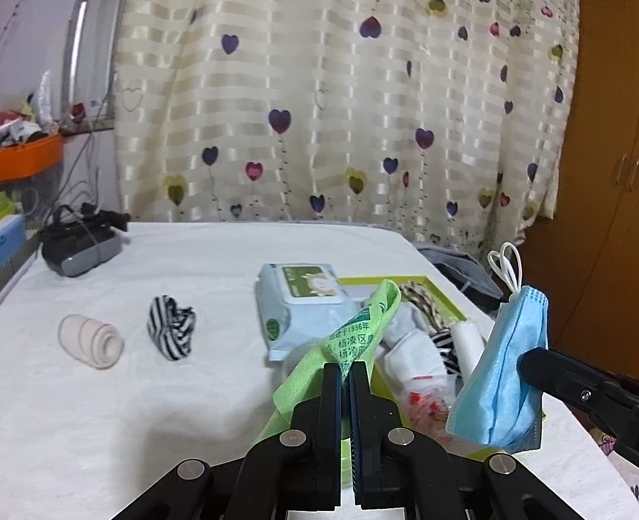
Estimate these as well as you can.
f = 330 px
range to the spot at (228, 232)	24 inches
more distant: the spot at (511, 210) or the spot at (593, 222)	The spot at (511, 210)
the spot at (424, 85) depth from viewpoint	32 inches
the spot at (90, 422) vs the spot at (544, 230) nearer	The spot at (90, 422)
camera depth of the spot at (246, 431)	10 inches
estimated 3D distance, the spot at (593, 222) to the spot at (246, 431)	42 inches
